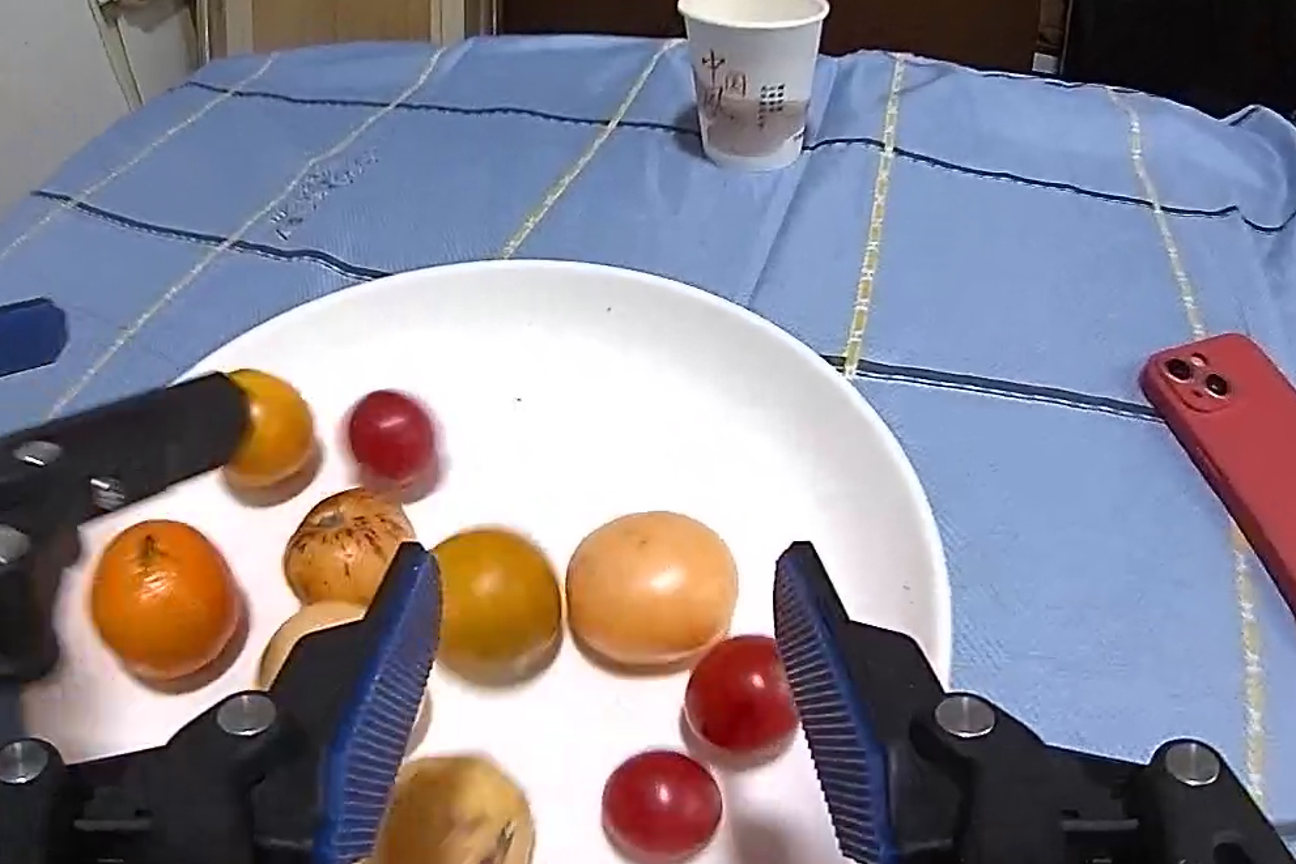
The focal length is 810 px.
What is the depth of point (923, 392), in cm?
27.7
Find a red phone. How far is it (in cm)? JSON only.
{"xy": [1270, 490], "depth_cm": 21.3}
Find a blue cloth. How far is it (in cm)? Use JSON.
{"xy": [289, 177], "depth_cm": 43.7}
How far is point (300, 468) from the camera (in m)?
0.257
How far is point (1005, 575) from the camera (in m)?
0.218
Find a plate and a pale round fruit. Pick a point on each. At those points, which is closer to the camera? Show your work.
Plate: at (587, 395), depth ≈ 27.4 cm
Pale round fruit: at (653, 578), depth ≈ 19.2 cm
Compare the depths: 19.2 < 27.4
Closer: pale round fruit
